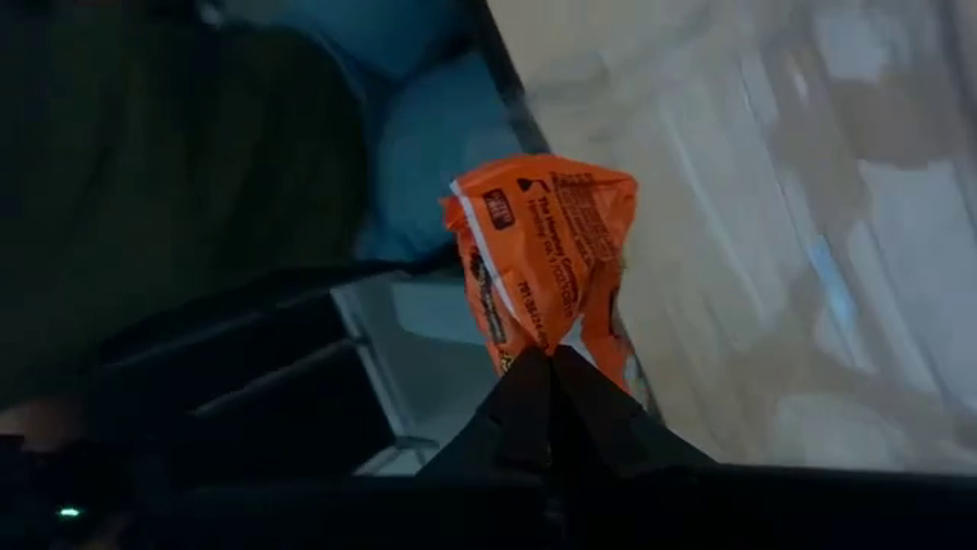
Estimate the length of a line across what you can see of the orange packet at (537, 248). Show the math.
Actual size ≈ 4.1 cm
Edges: (533, 344), (542, 155)
Apparent size = √((542 - 533)² + (344 - 155)²) = 189 px
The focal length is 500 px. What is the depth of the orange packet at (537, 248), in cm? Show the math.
Depth = focal length · actual size / apparent size = 500 · 4.1 / 189 = 10.8 cm
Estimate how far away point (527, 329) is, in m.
0.10
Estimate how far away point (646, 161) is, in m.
0.28
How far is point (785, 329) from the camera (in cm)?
26.5
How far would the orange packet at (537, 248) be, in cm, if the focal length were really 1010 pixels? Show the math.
Depth = focal length · actual size / apparent size = 1010 · 4.1 / 189 = 21.9 cm
